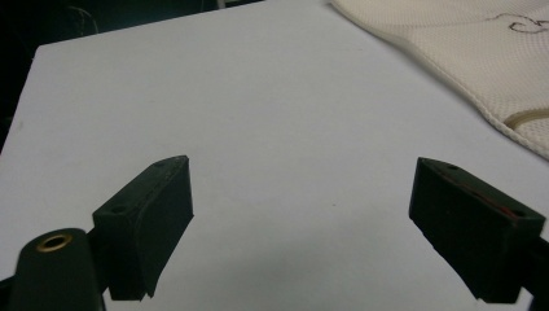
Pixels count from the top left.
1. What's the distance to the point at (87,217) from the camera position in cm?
approximately 19.5cm
